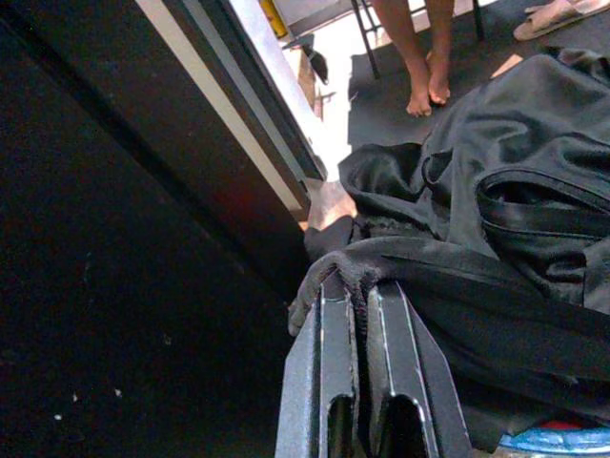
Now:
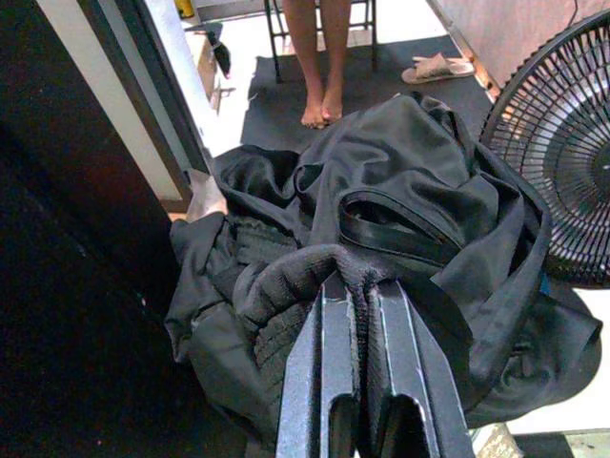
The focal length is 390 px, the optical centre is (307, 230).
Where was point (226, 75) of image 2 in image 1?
[324, 82]
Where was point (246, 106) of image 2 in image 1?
[348, 107]
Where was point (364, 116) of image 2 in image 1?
[488, 89]
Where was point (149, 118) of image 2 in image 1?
[263, 138]
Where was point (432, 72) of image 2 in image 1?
[552, 19]
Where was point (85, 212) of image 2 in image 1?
[234, 232]
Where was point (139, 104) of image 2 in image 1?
[253, 126]
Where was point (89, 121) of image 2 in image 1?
[226, 150]
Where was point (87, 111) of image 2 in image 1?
[223, 141]
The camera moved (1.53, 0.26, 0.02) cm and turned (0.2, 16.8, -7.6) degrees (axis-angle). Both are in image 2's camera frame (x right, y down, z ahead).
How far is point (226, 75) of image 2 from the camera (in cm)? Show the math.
Match in image 1: (324, 82)
Lens distortion: small
With the camera's turn undone = (324, 82) rotated by (-0.2, -16.8, 7.6) degrees = (228, 76)
Parallax in x = 228 − 226 = 2 px, too small to triangulate
Depth ≈ 156.6 cm
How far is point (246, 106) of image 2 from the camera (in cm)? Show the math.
Match in image 1: (348, 107)
Lens distortion: small
With the camera's turn undone = (348, 107) rotated by (-0.2, -16.8, 7.6) degrees = (249, 107)
Parallax in x = 249 − 246 = 3 px, too small to triangulate
Depth ≈ 150.0 cm
